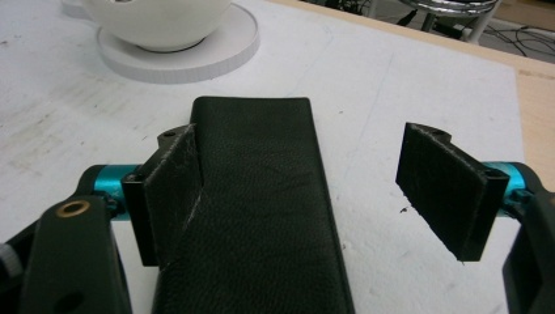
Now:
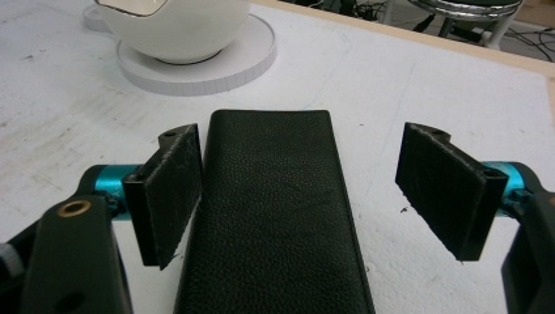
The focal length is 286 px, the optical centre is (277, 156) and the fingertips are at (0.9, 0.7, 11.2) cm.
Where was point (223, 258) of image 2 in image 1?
[204, 236]
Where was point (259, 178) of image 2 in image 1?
[240, 162]
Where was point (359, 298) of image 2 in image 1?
[334, 272]
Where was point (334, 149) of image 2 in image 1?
[313, 135]
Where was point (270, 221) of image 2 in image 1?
[250, 202]
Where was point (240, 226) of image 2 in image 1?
[221, 207]
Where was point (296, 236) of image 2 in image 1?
[275, 215]
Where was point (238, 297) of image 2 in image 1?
[219, 272]
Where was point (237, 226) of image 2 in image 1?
[218, 207]
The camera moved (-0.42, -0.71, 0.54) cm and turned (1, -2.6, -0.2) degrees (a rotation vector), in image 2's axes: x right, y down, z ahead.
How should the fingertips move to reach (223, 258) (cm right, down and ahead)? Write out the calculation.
In image 1: (204, 236)
Lens distortion: small
With the camera's turn undone = (204, 236) rotated by (-1, 2.6, 0.2) degrees = (217, 240)
Shift in y = 240 - 258 = -18 px
Pixels from centre = 240 - 156 = 84 px
Depth = (focal length · move down - pixels from centre · move ahead) / shift = (286 · (-0.71) - 84 · 0.54) / (-18) = (-203.06 - 45.36) / (-18) = -248.42 / (-18) = 13.8 cm
Right of the camera = (x - centre x) · depth / focal length = (223 - 277) · 13.8 / 286 = -2.6 cm
Down from the camera = (y - centre y) · depth / focal length = (258 - 156) · 13.8 / 286 = 4.9 cm
Offset = (right, down, depth) - fingertips = (-2.6, 4.9, 13.8) - (0.9, 0.7, 11.2) = (-3.5, 4.2, 2.6) cm
Would closing now pinch that exact spot? no
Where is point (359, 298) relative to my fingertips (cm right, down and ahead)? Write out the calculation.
In image 1: (334, 272)
Lens distortion: small
With the camera's turn undone = (334, 272) rotated by (-1, 2.6, 0.2) degrees = (348, 279)
Shift in y = 279 - 298 = -19 px
Pixels from centre = 279 - 156 = 123 px
Depth = (focal length · move down - pixels from centre · move ahead) / shift = (286 · (-0.71) - 123 · 0.54) / (-19) = (-203.06 - 66.42) / (-19) = -269.48 / (-19) = 14.2 cm
Right of the camera = (x - centre x) · depth / focal length = (359 - 277) · 14.2 / 286 = 4.1 cm
Down from the camera = (y - centre y) · depth / focal length = (298 - 156) · 14.2 / 286 = 7.1 cm
Offset = (right, down, depth) - fingertips = (4.1, 7.1, 14.2) - (0.9, 0.7, 11.2) = (3.2, 6.4, 3.0) cm
Would closing now pinch that exact spot? no
